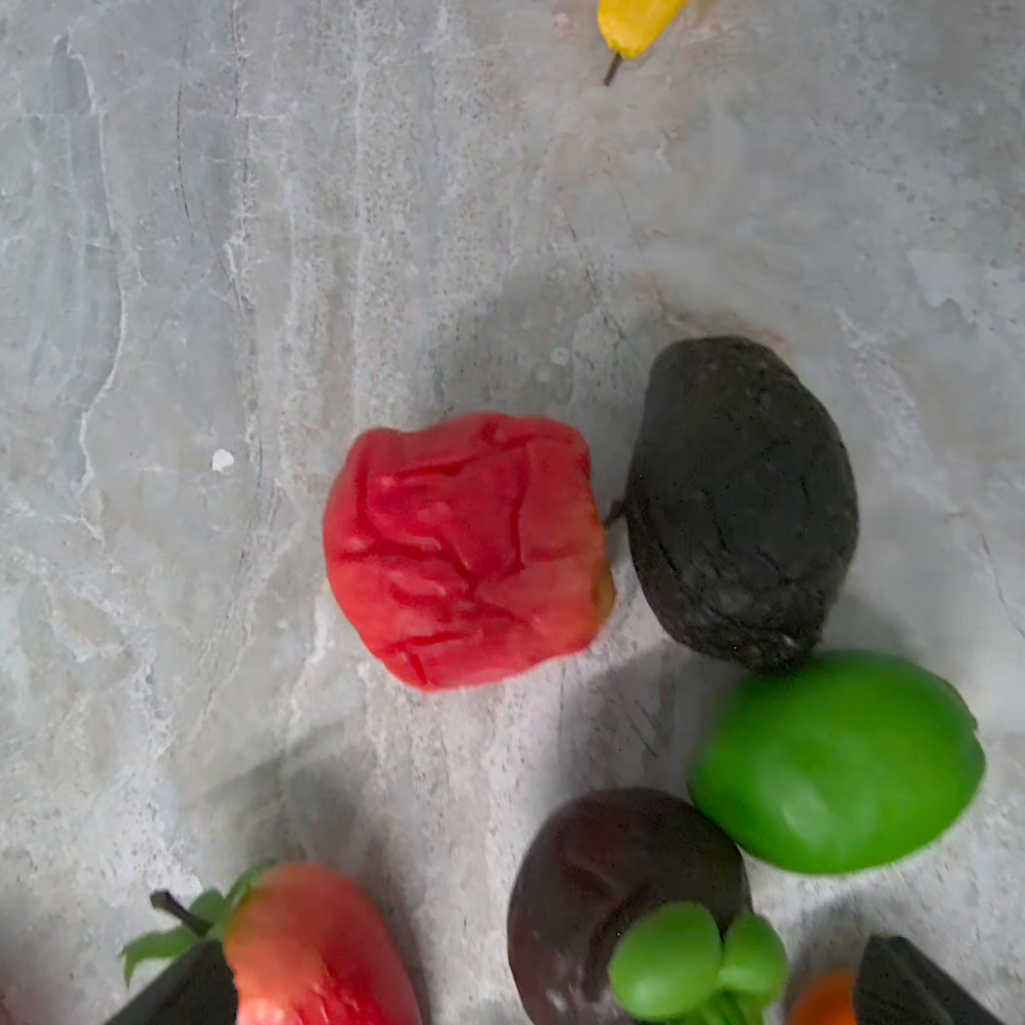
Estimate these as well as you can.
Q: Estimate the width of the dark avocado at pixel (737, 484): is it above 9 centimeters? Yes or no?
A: No.
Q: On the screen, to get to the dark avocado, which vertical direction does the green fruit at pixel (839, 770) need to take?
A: Up.
